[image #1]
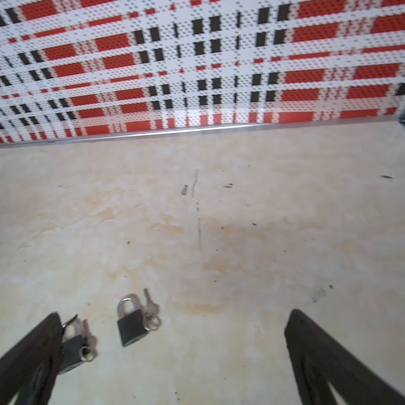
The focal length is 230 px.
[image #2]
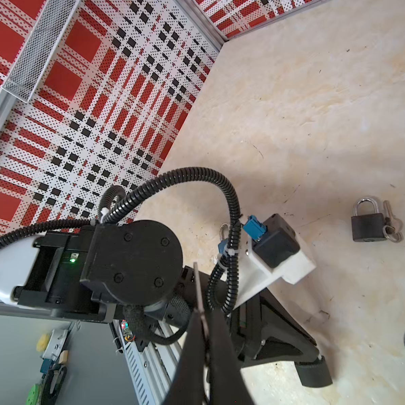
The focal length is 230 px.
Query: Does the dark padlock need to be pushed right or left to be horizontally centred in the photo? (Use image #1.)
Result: right
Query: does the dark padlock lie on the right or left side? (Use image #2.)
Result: right
